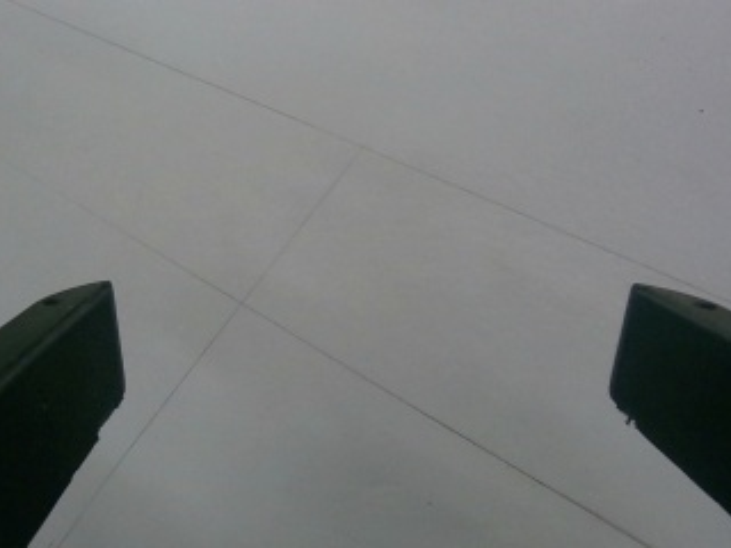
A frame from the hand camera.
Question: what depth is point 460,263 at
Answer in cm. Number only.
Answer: 20.4

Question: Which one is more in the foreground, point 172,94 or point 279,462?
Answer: point 279,462

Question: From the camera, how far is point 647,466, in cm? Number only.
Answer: 16.8

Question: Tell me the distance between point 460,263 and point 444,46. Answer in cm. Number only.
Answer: 13.0

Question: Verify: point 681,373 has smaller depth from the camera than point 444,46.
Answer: yes

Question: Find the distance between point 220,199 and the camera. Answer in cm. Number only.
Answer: 22.1

